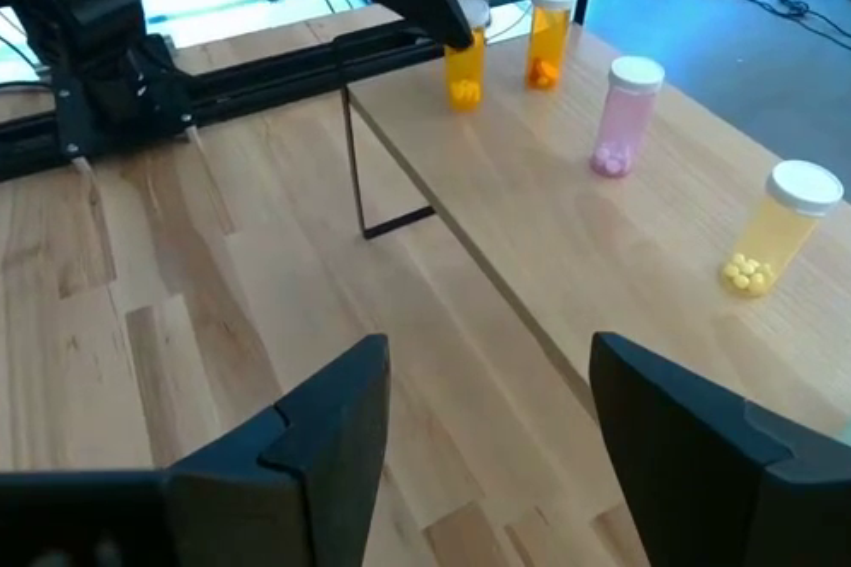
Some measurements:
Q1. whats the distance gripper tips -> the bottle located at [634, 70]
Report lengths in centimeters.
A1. 21.5cm

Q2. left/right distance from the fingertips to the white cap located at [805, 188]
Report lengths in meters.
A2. right by 0.129m

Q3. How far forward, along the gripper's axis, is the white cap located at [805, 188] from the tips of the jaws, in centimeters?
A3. 11.5cm

